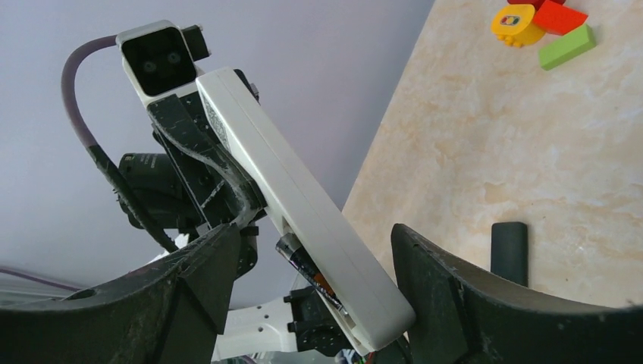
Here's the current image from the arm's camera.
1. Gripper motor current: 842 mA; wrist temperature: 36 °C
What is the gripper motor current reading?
The gripper motor current is 842 mA.
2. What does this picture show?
A robot gripper's black fingers are near a long white device with an open compartment, with a robot arm behind it and colourful toy pieces on a wood-look table.
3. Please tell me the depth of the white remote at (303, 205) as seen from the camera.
Approximately 13.0 centimetres.
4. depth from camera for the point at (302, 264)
It's roughly 13.6 centimetres from the lens.
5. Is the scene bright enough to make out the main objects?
Yes, the lighting is soft but the main objects are clearly visible.
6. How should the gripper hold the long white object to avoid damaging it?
Gently, by its sides.
